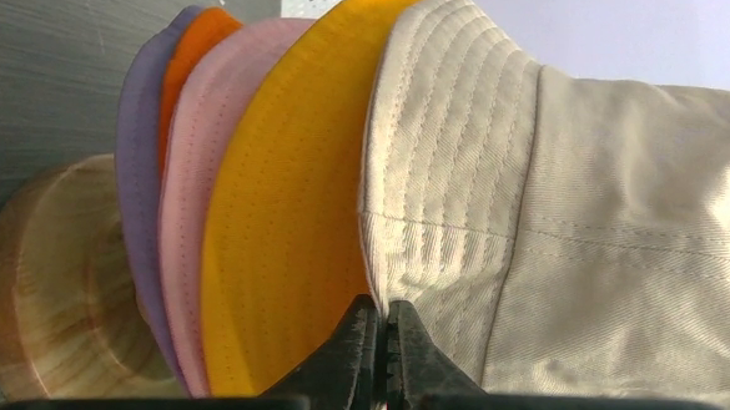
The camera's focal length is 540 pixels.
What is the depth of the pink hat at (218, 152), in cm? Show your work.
Physical size ≈ 10.6 cm
Opposite edges: (169, 329), (255, 23)
Apparent size = √((255 - 169)² + (329 - 23)²) = 318 px
Depth = focal length × physical size / apparent size = 540 × 10.6 / 318 = 18.0 cm
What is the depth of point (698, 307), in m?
0.187
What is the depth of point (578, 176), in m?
0.192
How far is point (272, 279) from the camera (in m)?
0.159
